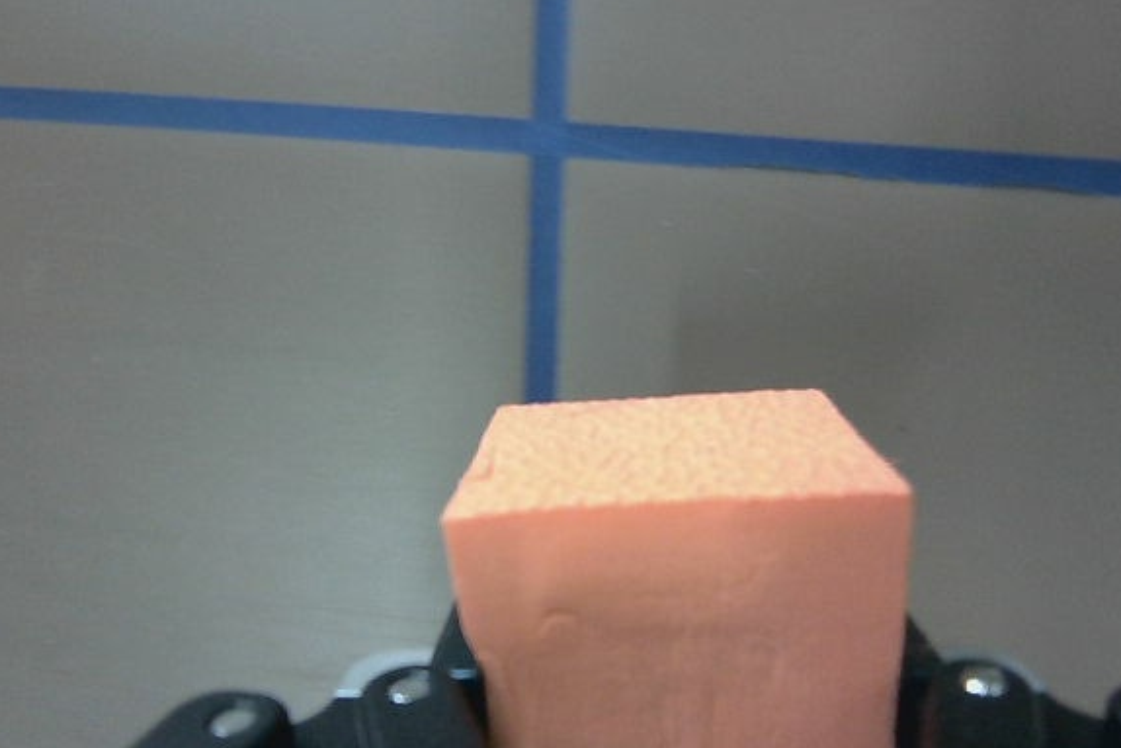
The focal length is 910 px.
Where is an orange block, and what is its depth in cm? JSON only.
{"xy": [676, 569], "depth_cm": 11.4}
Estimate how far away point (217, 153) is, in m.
0.263
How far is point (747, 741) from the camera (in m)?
0.119
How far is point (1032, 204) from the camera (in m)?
0.246
